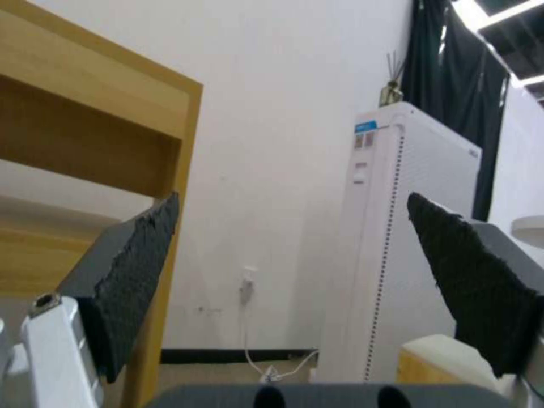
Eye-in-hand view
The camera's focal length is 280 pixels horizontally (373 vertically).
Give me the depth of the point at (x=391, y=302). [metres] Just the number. 1.14
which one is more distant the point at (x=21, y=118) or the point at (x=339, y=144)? point at (x=339, y=144)
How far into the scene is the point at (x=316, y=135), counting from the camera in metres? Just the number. 1.64
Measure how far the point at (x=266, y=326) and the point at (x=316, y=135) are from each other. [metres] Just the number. 0.88
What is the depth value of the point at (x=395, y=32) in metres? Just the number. 1.90
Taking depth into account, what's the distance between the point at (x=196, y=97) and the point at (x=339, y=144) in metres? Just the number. 1.28
